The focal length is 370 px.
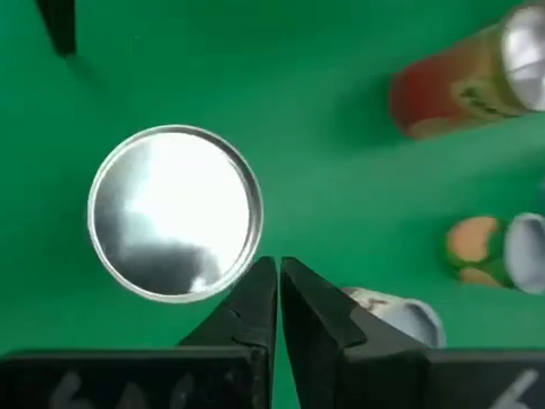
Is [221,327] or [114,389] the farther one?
[221,327]

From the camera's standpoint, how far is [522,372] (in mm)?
37

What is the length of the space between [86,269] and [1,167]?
6.9cm

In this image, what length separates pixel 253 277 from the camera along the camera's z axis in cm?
8.8

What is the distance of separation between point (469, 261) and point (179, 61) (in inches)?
11.05

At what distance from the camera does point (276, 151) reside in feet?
0.855

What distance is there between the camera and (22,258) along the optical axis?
0.599 feet

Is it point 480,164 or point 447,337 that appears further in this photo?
point 480,164

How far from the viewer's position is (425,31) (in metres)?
0.343

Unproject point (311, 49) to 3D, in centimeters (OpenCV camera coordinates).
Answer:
(2.9, -11.6, 28.0)

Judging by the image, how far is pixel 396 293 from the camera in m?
0.306

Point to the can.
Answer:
(175, 213)

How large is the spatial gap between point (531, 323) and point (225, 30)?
0.413 m

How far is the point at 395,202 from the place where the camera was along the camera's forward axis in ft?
1.023

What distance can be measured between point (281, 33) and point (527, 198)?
0.316 m

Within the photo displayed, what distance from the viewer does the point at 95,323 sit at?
0.198m

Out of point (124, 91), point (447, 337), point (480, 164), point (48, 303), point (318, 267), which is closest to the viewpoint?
point (48, 303)

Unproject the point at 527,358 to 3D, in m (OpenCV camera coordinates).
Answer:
(0.024, 0.015, 0.037)
